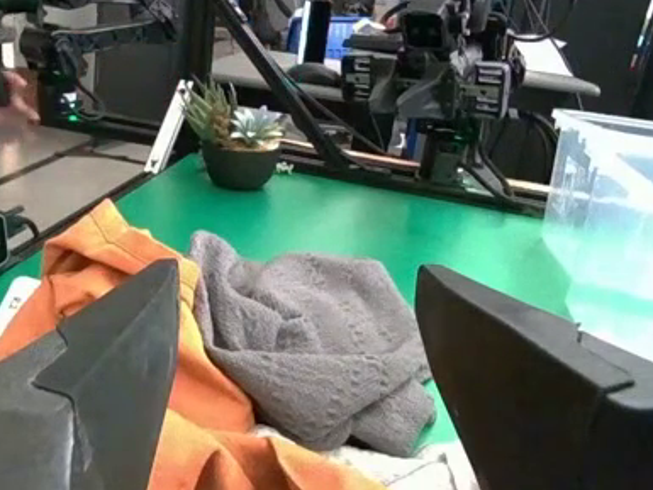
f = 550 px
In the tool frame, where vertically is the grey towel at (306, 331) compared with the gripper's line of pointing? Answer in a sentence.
It's 5 in down.

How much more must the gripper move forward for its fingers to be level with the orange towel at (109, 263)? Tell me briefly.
7 in along the approach axis.

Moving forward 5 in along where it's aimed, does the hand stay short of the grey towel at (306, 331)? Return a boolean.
True

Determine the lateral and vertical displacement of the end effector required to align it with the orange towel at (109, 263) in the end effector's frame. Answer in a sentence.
The sideways and vertical offset from the gripper's axis to the orange towel at (109, 263) is 4 in to the left and 4 in down.

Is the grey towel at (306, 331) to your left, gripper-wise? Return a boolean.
False

